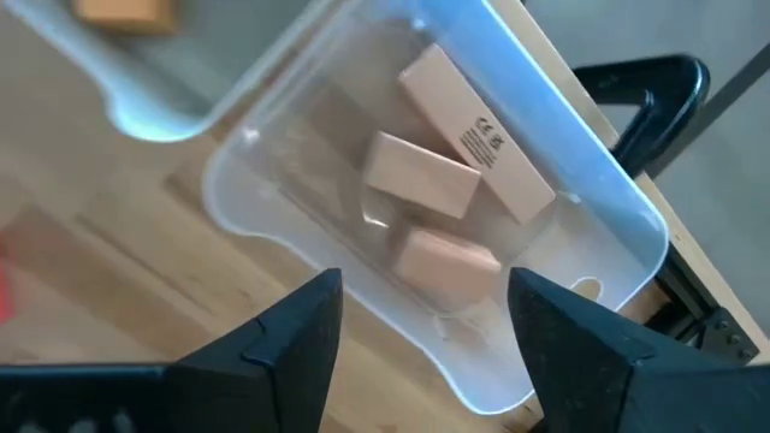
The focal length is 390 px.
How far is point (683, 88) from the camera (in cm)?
22.3
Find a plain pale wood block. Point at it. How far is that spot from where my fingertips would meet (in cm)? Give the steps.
Where the fingertips would meet: at (429, 284), depth ≈ 10.9 cm
Plain pale wood block: at (407, 172), depth ≈ 21.4 cm
Forward = object depth − fingertip depth = 21.4 − 10.9 = 10.5 cm
Right of the fingertips ≈ -0.2 cm
Down from the fingertips ≈ -4.3 cm
Total distance = √(forward² + right² + down²) = √(10.5² + (-0.2)² + (-4.3)²) = 11.3 cm
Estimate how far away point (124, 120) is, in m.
0.15
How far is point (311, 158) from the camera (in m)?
0.24
